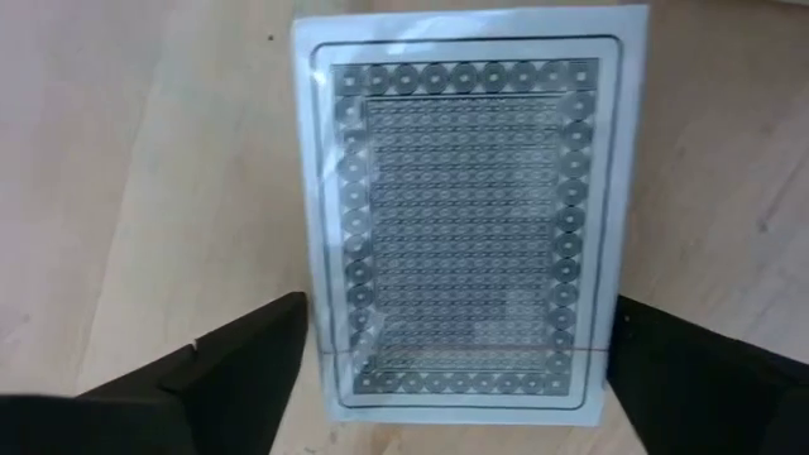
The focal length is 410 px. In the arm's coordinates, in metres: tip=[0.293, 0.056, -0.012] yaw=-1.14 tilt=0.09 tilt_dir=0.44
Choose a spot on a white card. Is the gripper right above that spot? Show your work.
White card: pixel (462, 215)
Going straight down, the gripper lands at: (445, 303)
Gap right in the image ~ 0.001 m
Gap up in the image ~ 0.029 m
Image right, in the arm's axes = (cos(yaw), sin(yaw)) = (cos(-1.14), sin(-1.14)) = (0.418, -0.909)
Image up, in the arm's axes = (-sin(yaw), cos(yaw)) = (0.909, 0.418)
Move = gap right * image right + gap up * image up = 0.001 * (0.418, -0.909) + 0.029 * (0.909, 0.418) = (0.027, 0.011) m
New position = tip + move = (0.293, 0.056) + (0.027, 0.011) = (0.320, 0.067) m
Distance to move = sqrt(0.027**2 + 0.011**2) = 0.029 m
Lined up (within 0.02 m)? 0.029 >= 0.02, so no
